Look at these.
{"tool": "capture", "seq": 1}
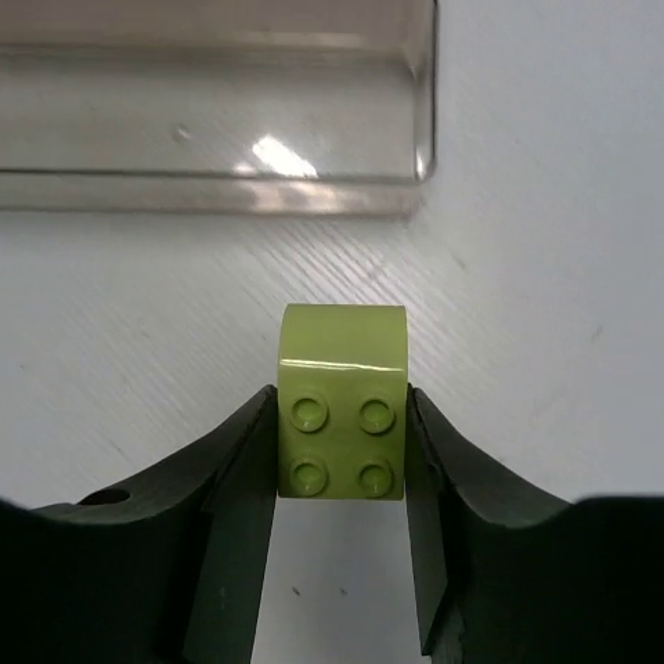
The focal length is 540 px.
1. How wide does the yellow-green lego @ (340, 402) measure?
30 millimetres
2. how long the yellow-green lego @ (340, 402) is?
48 millimetres
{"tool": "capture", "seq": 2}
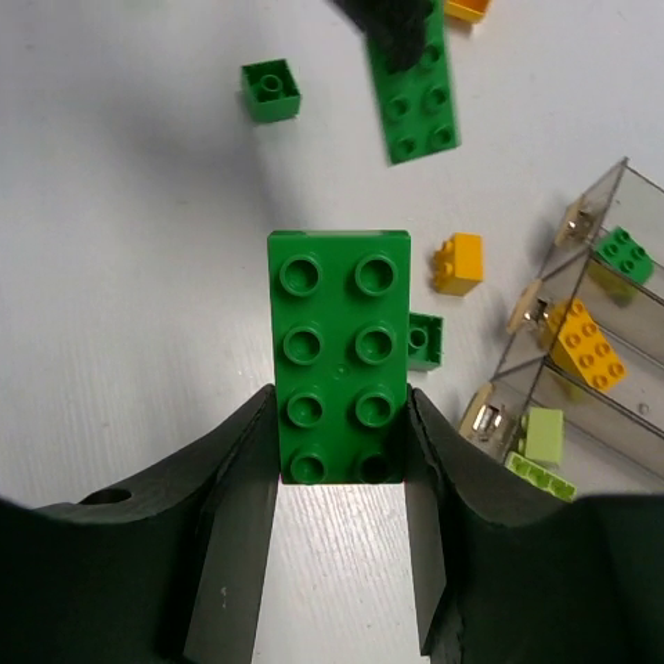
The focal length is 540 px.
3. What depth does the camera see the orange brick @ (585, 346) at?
362 millimetres
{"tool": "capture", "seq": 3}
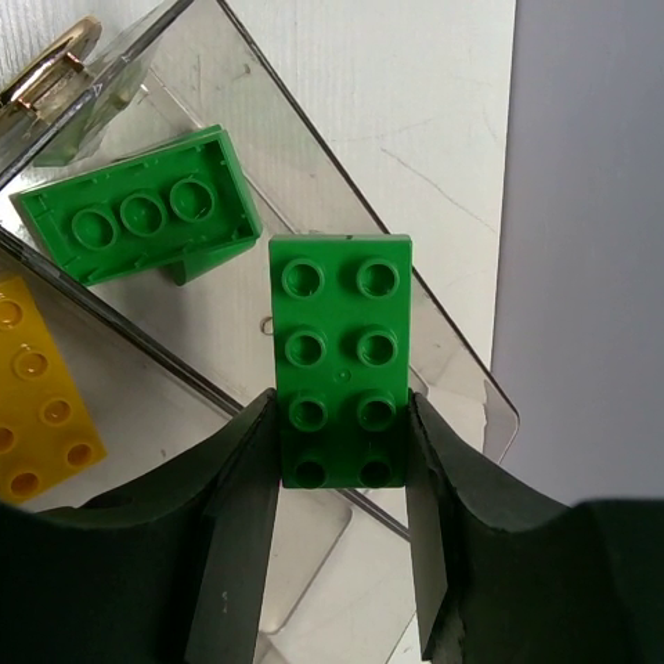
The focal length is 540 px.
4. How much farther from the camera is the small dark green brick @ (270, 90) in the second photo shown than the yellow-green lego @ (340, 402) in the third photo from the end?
230 millimetres
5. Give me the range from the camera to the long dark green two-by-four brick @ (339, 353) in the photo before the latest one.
127 millimetres
